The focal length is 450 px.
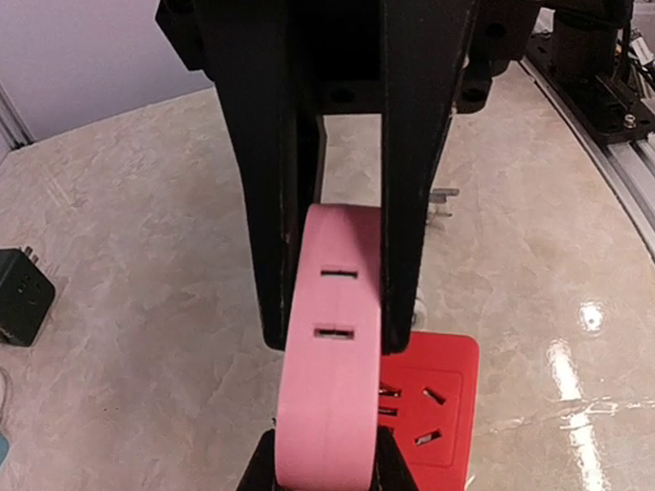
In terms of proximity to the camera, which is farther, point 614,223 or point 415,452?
point 614,223

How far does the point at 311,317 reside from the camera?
0.258 feet

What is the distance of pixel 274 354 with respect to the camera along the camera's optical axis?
25.5cm

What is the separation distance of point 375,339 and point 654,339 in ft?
0.72

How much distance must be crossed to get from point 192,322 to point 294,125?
225 mm

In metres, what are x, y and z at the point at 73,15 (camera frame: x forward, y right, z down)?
(0.500, -0.352, -0.315)

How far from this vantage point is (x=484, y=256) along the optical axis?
0.887 ft

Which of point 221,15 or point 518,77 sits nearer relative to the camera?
point 221,15

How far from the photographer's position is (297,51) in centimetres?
9.4

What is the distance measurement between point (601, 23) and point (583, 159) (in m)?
0.12

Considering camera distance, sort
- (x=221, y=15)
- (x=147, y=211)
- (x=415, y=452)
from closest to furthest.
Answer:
(x=221, y=15) < (x=415, y=452) < (x=147, y=211)

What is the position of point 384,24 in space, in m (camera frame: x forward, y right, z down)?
(0.077, 0.011, -0.041)

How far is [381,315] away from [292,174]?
3.2 cm

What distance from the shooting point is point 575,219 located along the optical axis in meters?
0.27

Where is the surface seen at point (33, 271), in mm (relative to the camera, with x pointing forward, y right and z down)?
(303, -230, 23)

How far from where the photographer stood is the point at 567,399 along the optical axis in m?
0.20

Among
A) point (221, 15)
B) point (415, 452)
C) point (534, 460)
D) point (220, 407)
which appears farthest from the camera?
point (220, 407)

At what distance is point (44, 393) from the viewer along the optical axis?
26.5 cm

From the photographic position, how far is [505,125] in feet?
1.15

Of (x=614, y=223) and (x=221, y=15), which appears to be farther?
(x=614, y=223)

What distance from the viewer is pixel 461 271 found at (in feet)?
0.87

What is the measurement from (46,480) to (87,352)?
9.7cm

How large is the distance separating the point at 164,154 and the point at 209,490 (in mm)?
334
